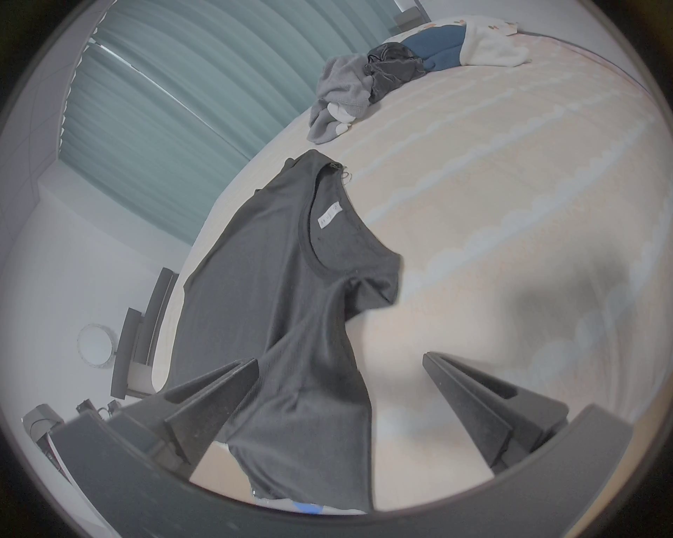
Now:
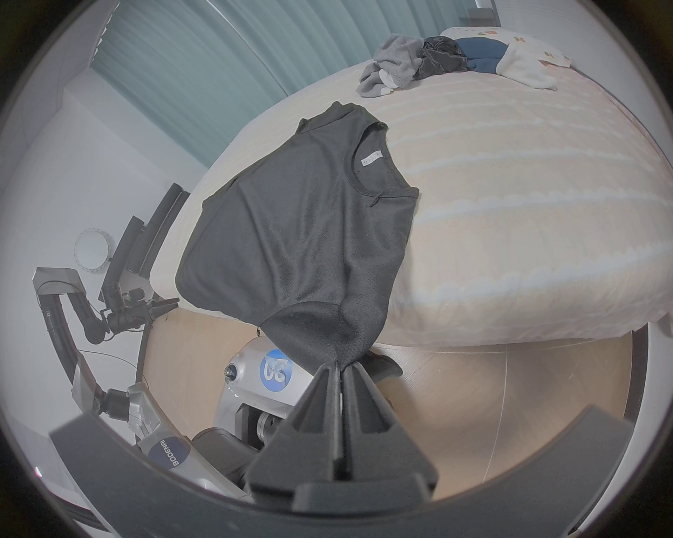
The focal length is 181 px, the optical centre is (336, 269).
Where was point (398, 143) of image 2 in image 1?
[389, 210]
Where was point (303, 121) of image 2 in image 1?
[256, 192]
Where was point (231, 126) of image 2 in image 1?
[205, 201]
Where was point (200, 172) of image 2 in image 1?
[186, 252]
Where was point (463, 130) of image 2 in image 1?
[484, 157]
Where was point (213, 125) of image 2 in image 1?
[188, 204]
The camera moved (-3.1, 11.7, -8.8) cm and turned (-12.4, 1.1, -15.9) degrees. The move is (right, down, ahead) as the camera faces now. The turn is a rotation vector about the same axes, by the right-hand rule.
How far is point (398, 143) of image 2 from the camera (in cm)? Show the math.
Same point in image 1: (389, 210)
Lens distortion: too large to triangulate
Depth by eye ~ 22.6 cm
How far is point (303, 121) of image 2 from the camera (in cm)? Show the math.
Same point in image 1: (256, 192)
Lens distortion: too large to triangulate
Depth by eye ~ 40.1 cm
